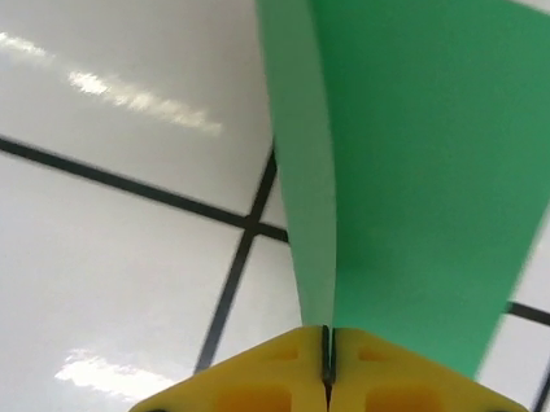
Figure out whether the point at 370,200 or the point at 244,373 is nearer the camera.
The point at 244,373
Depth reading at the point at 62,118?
0.134 m
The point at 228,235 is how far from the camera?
0.140 m
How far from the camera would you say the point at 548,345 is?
0.149 m
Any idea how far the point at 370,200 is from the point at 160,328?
0.069 m
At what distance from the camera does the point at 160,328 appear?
0.145 m
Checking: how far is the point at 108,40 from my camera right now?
0.130 m
